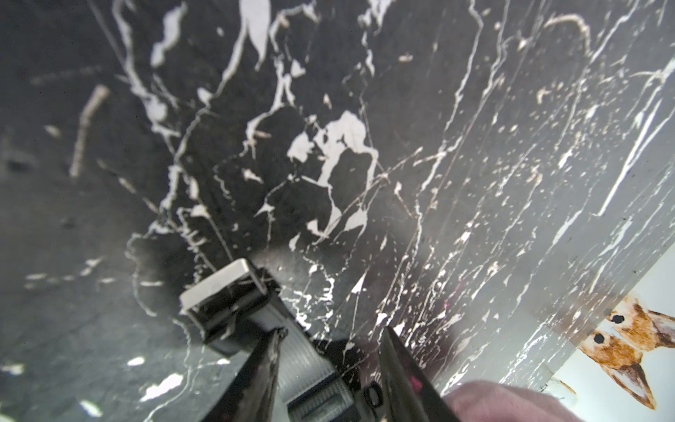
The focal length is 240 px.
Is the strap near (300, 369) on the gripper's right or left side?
left
